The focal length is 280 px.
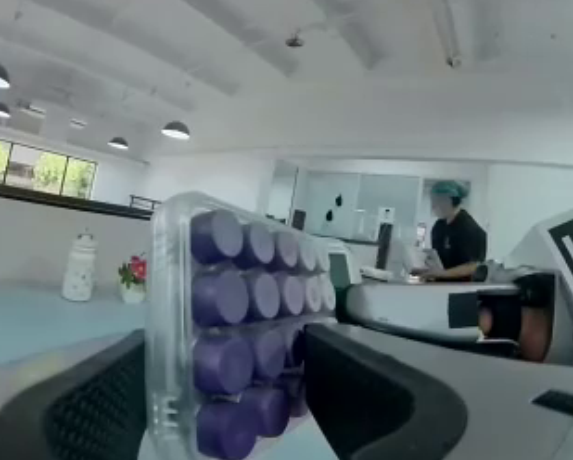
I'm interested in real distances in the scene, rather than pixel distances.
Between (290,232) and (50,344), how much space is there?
0.57m

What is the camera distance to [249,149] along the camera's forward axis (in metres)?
4.91

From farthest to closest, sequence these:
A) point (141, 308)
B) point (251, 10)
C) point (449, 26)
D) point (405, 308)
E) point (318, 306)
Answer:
point (251, 10) > point (449, 26) > point (141, 308) > point (405, 308) > point (318, 306)

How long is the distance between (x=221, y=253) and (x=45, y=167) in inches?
257.48

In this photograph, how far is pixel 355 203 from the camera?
18.867 ft

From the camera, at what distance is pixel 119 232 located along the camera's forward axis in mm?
803

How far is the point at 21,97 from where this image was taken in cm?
362.7

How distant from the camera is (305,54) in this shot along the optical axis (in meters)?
3.88

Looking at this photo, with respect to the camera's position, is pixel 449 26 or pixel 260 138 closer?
pixel 449 26

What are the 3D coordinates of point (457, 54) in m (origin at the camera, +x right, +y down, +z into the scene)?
(2.172, -2.016, 2.885)

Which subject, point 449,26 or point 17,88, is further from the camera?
point 17,88

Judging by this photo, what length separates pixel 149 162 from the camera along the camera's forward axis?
6251 millimetres

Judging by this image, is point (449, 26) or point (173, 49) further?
point (173, 49)

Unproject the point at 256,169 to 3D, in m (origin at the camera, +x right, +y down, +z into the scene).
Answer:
(-0.514, -1.079, 4.936)

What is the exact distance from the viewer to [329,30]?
115.80 inches

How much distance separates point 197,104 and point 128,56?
198.8 centimetres

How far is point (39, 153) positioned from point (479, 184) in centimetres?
815.3

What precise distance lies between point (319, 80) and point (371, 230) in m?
2.97

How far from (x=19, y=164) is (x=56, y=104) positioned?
1.49 meters

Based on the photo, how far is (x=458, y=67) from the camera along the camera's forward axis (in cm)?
316.6

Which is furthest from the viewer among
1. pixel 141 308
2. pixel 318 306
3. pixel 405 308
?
pixel 141 308

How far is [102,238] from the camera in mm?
758

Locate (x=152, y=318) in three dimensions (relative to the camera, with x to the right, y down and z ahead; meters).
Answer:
(-0.039, 0.027, 0.077)
